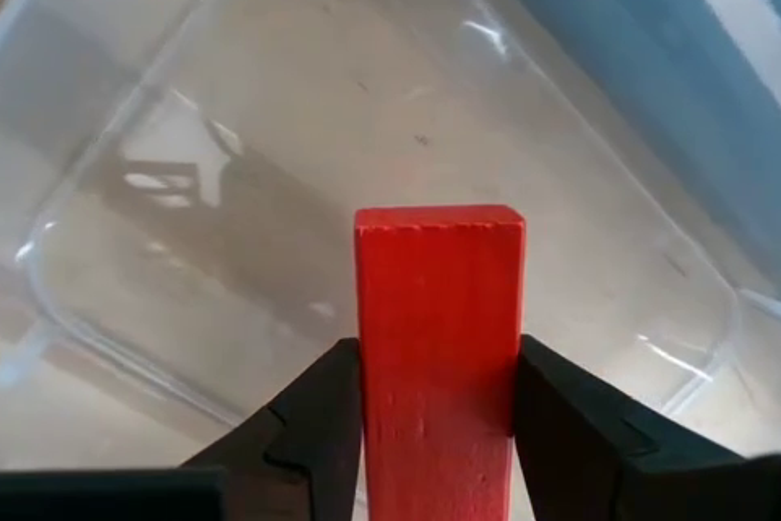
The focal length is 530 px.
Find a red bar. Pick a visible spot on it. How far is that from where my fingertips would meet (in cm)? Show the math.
Where the fingertips would meet: pixel (437, 359), depth: about 10.9 cm
Red bar: pixel (437, 252), depth: about 8.5 cm
Forward = object depth - fingertip depth = 8.5 - 10.9 = -2.4 cm
Right of the fingertips: about -0.2 cm
Down from the fingertips: about -2.1 cm
Total distance = sqrt(forward^2 + right^2 + down^2) = sqrt((-2.4)^2 + (-0.2)^2 + (-2.1)^2) = 3.2 cm
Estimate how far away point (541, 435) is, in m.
0.082
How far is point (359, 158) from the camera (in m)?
0.127
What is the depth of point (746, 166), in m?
0.146
